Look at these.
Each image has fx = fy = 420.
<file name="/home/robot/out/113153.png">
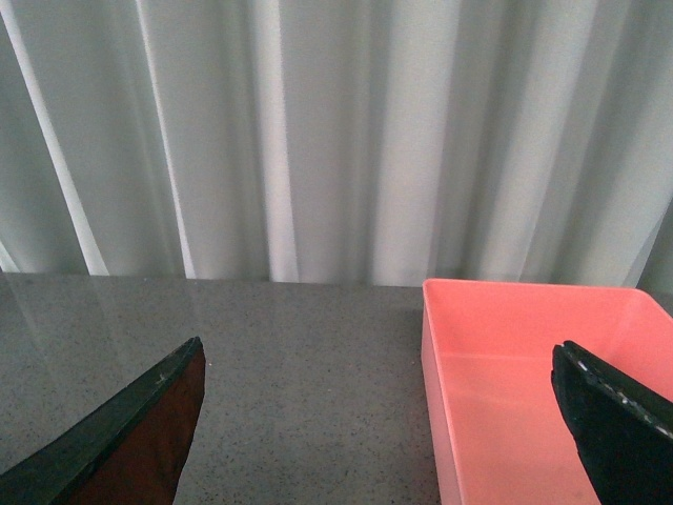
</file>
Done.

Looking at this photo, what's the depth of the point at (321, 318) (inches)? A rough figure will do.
The camera sees the point at (321, 318) at a depth of 23 inches.
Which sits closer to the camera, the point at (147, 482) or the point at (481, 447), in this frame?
Comparing the point at (147, 482) and the point at (481, 447), the smaller distance from the camera belongs to the point at (147, 482).
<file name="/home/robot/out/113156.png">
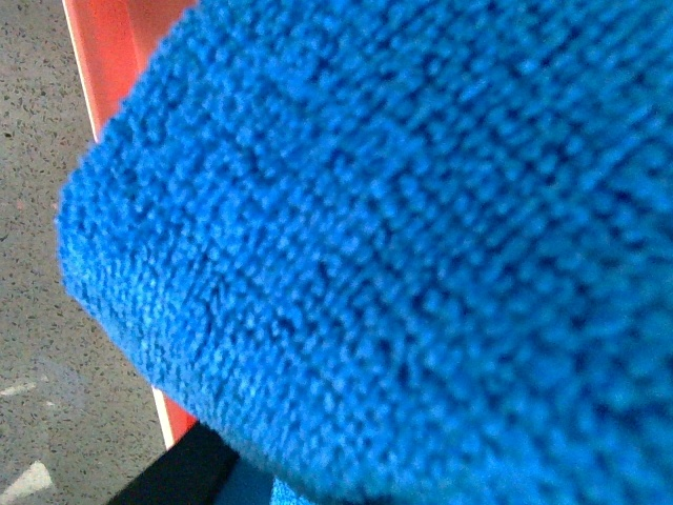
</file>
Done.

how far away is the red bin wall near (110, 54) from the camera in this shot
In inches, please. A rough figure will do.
The photo places the red bin wall near (110, 54) at a depth of 8 inches.
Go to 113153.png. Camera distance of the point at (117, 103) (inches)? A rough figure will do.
The point at (117, 103) lies at roughly 23 inches from the camera.
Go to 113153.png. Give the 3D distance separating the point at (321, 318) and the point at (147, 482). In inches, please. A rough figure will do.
The real-world distance between the point at (321, 318) and the point at (147, 482) is approximately 21 inches.
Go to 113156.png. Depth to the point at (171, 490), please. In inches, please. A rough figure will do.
The point at (171, 490) appears at a camera distance of 2 inches.
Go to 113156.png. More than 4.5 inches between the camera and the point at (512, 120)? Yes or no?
No.
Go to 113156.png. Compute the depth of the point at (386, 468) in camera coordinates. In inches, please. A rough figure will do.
The z-distance from the camera to the point at (386, 468) is 2 inches.
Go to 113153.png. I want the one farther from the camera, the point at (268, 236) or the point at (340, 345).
For the point at (268, 236) versus the point at (340, 345), the deeper object is the point at (268, 236).
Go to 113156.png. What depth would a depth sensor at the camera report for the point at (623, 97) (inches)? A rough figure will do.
In camera coordinates, the point at (623, 97) has a depth of 2 inches.
